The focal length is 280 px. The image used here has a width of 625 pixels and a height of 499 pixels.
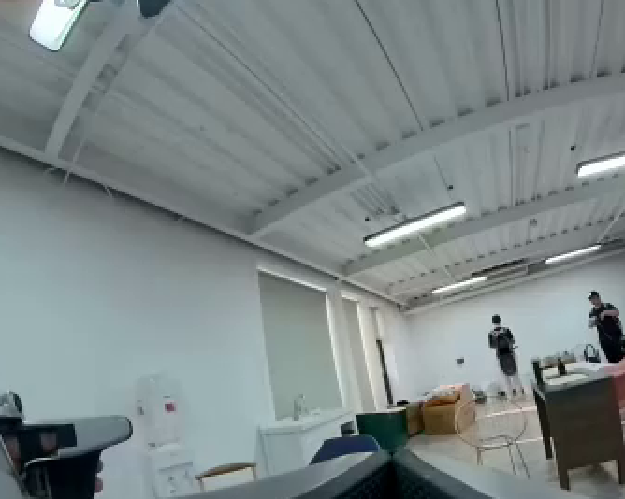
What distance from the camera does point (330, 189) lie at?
2.599m

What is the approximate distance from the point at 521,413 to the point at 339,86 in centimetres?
473.5

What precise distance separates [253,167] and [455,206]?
6.344 feet

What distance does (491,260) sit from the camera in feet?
14.516

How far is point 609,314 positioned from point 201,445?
5.748 metres

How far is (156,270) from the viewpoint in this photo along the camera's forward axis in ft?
7.561

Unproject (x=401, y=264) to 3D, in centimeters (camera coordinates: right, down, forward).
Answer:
(143.8, 21.7, 450.5)

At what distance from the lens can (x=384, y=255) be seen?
13.816 feet

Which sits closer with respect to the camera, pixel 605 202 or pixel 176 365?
pixel 176 365

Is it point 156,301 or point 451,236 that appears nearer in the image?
point 156,301

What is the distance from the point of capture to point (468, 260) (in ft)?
15.203

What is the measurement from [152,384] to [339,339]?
9.537 feet

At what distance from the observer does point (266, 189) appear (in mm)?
2836

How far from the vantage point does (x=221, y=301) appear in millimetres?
2710

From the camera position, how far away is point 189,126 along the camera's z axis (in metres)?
2.082

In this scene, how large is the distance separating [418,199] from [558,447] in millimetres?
2786

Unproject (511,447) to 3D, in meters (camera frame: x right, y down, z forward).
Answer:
(1.981, 2.014, 1.944)

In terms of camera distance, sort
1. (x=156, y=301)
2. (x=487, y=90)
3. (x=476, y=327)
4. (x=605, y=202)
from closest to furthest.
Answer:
(x=487, y=90) < (x=156, y=301) < (x=605, y=202) < (x=476, y=327)

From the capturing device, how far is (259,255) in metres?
3.424

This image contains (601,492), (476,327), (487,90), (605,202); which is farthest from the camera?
(476,327)

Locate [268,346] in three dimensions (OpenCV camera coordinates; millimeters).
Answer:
(-505, 1027, 3006)

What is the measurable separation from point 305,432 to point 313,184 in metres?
2.237

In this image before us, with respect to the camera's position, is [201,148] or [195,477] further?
[201,148]
